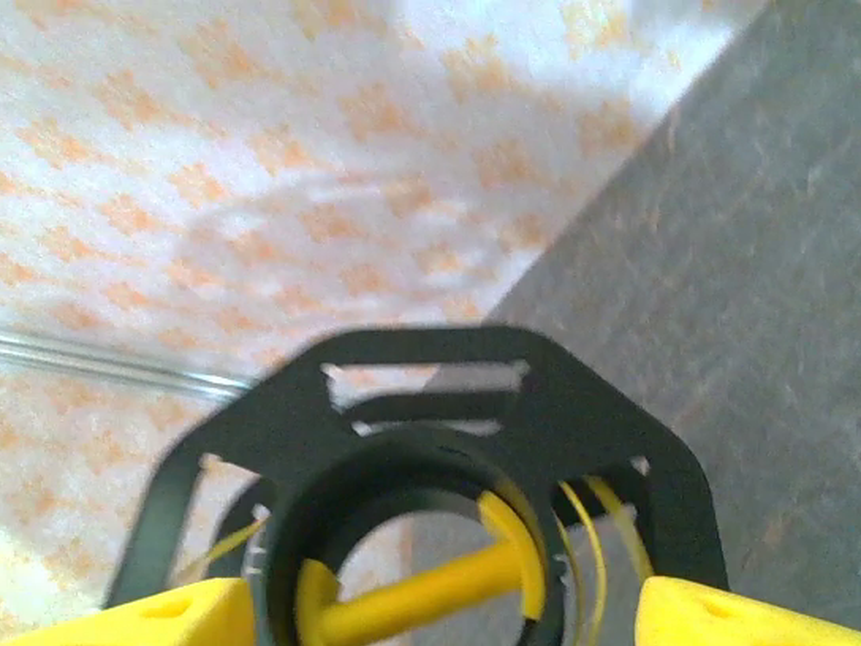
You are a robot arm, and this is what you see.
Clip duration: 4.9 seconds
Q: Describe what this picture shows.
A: A black and yellow device fills the lower part of the view, in front of a pale surface with an orange flower-like pattern next to a plain dark grey area.
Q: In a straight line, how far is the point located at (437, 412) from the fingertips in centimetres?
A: 25.4
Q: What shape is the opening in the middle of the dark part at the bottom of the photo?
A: The opening is round.
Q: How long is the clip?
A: 4.9 seconds
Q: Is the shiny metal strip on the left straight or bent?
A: The metal strip is straight.
